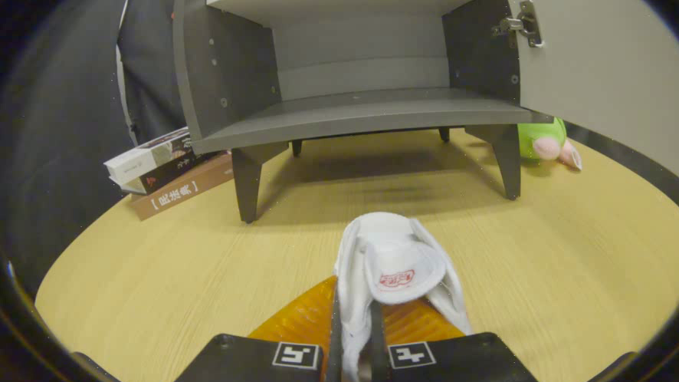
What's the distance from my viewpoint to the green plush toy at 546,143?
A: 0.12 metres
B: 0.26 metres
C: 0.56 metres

B

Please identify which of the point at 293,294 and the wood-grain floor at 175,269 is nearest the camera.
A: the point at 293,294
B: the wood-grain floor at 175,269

A

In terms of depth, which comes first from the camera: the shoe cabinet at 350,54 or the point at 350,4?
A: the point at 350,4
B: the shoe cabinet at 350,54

A

